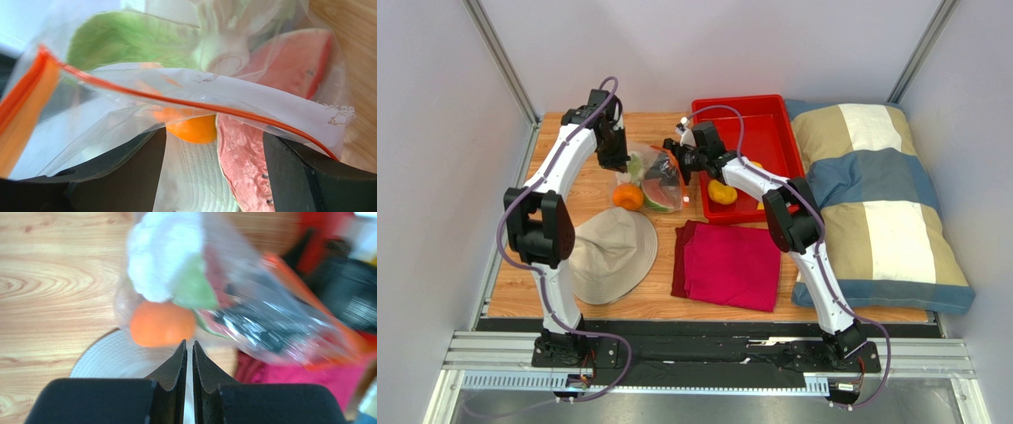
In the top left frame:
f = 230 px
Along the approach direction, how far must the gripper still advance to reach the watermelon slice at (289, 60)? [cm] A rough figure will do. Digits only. 3
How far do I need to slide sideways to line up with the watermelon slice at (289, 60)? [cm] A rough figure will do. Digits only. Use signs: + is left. -5
